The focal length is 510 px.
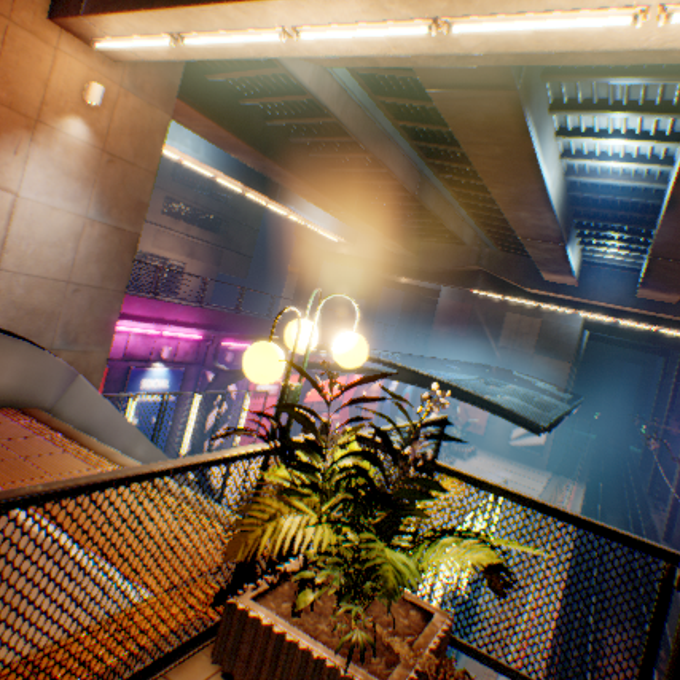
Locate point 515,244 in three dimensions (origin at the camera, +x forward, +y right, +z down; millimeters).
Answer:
(32349, 11284, -6257)

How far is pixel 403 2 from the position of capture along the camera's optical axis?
6215 millimetres

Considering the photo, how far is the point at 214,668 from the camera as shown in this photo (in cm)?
306

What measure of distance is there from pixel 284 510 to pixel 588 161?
17.1 metres

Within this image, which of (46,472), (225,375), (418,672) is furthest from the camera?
(225,375)

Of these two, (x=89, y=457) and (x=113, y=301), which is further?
(x=113, y=301)

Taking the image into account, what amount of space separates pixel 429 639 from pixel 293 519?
3.65 ft

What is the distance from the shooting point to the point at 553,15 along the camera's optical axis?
5.73m

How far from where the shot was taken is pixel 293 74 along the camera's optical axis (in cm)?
1581

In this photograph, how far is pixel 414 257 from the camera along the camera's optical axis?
38.6 m

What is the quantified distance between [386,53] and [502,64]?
6.85 feet

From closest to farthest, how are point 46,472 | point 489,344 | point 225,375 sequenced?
point 46,472, point 225,375, point 489,344

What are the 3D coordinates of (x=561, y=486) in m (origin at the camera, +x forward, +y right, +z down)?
(38.27, 16.30, 10.60)

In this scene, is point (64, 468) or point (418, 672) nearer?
point (418, 672)

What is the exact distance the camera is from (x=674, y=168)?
13584 mm

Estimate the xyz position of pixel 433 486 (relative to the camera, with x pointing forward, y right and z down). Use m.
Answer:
(2.65, 0.48, 0.73)

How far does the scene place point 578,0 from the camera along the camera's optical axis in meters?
5.43

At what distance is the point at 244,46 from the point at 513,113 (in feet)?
21.3

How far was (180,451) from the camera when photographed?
52.9ft

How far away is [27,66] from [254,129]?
442 inches

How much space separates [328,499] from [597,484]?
52.1 m

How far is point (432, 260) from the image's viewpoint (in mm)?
37371

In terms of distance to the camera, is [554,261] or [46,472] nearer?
[46,472]
